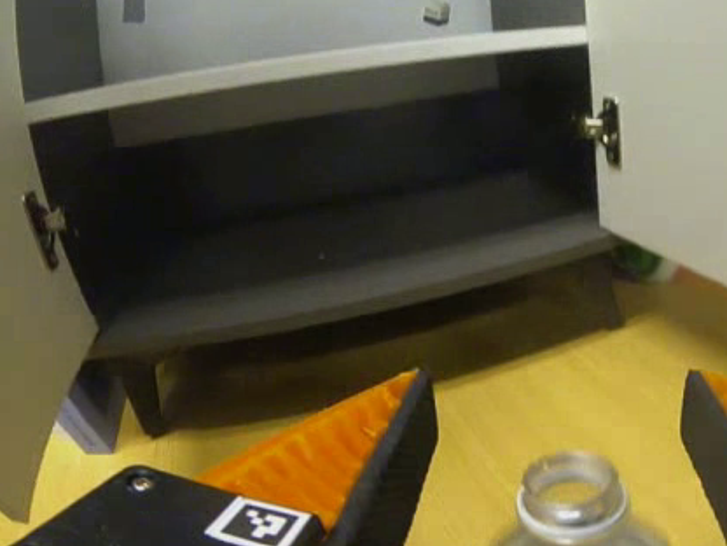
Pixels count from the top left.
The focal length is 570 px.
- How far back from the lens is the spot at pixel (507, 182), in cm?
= 64
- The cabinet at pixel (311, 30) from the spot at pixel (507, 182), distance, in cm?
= 31
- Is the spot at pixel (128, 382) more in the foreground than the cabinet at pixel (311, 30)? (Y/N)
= Y
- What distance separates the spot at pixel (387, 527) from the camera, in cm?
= 11
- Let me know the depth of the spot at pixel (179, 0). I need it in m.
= 0.55
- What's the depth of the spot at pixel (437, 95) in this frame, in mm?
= 628
